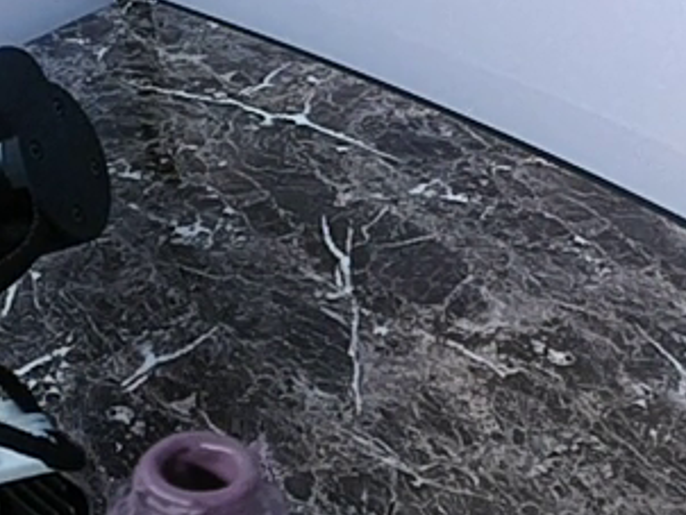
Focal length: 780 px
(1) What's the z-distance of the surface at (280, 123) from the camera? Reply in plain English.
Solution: The camera depth at the surface at (280, 123) is 65 cm.
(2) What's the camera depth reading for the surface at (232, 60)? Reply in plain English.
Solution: The distance from the camera to the surface at (232, 60) is 74 cm.
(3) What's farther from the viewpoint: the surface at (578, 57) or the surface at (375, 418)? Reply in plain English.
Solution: Of the surface at (578, 57) and the surface at (375, 418), the one farther from the camera is the surface at (578, 57).
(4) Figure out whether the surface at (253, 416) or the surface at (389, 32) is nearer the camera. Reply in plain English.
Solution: Of the two, the surface at (389, 32) and the surface at (253, 416), the one nearest the camera is the surface at (253, 416).
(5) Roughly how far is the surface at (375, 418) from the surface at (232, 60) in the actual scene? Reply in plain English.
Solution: The estimated distance from the surface at (232, 60) to the surface at (375, 418) is 44 cm.
